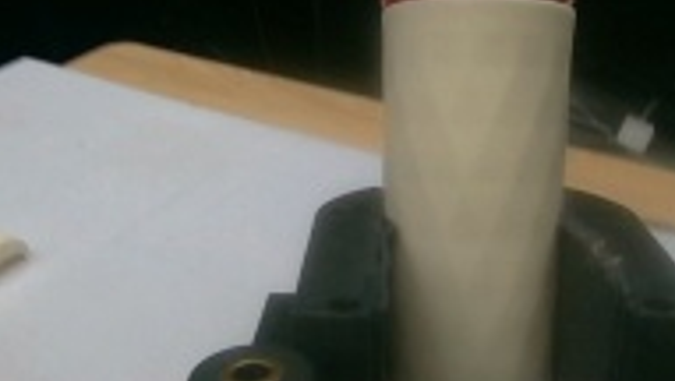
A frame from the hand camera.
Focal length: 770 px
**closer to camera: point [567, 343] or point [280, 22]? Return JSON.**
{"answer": "point [567, 343]"}

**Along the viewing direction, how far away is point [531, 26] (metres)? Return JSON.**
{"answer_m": 0.08}

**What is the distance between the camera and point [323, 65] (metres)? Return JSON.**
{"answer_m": 1.73}

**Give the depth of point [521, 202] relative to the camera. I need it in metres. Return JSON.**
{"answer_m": 0.09}

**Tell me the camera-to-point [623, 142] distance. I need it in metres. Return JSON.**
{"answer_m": 1.67}

